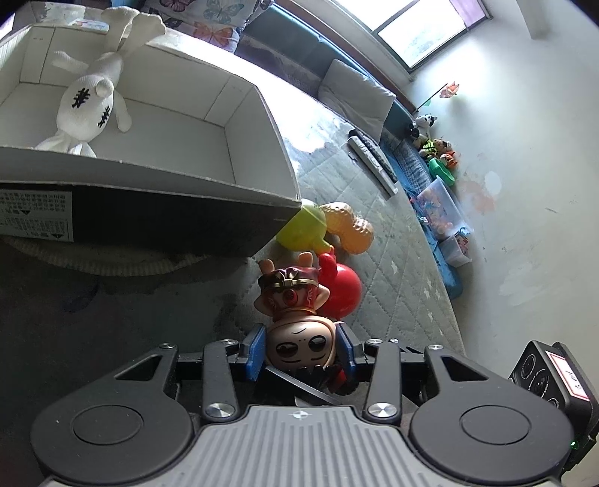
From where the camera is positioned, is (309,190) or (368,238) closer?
(368,238)

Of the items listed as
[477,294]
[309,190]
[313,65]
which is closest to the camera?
[309,190]

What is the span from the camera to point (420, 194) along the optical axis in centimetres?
186.5

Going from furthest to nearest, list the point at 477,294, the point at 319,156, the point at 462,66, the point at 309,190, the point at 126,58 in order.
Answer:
the point at 462,66 → the point at 477,294 → the point at 319,156 → the point at 309,190 → the point at 126,58

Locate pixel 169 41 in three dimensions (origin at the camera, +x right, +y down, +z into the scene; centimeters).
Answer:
(-22.4, -37.6, 31.8)

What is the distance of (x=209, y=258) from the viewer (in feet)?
0.689

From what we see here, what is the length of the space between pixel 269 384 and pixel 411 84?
127.38 inches

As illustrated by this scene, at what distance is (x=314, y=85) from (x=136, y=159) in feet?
6.117

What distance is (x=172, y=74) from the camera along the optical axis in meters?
0.213

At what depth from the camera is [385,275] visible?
385 millimetres

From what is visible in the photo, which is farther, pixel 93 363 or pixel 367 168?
pixel 367 168

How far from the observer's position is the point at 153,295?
6.51 inches

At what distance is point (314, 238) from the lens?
0.801 feet

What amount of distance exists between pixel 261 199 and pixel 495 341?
2030 millimetres

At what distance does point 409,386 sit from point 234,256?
0.567 ft

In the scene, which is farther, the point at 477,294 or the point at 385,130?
the point at 385,130

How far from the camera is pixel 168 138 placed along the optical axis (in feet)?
0.758

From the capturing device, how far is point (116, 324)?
0.458ft

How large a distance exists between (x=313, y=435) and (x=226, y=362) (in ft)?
0.150

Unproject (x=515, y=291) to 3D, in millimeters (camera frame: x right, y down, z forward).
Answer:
(1470, 191, 1500)

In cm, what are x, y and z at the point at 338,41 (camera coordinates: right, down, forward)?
(29.6, -179.9, 171.1)

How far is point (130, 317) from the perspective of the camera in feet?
0.485

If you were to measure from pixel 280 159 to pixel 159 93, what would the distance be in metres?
0.164
